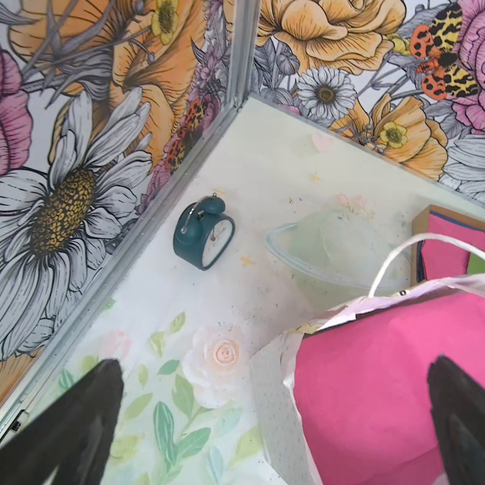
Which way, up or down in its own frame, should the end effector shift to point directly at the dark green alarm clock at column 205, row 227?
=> down
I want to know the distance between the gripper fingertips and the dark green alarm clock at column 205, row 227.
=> approx. 14.0in
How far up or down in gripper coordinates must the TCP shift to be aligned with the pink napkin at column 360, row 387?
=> down by 6.0in
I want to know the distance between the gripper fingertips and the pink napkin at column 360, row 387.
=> approx. 7.7in
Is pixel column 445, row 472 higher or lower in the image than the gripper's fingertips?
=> lower
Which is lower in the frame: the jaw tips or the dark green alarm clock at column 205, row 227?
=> the jaw tips
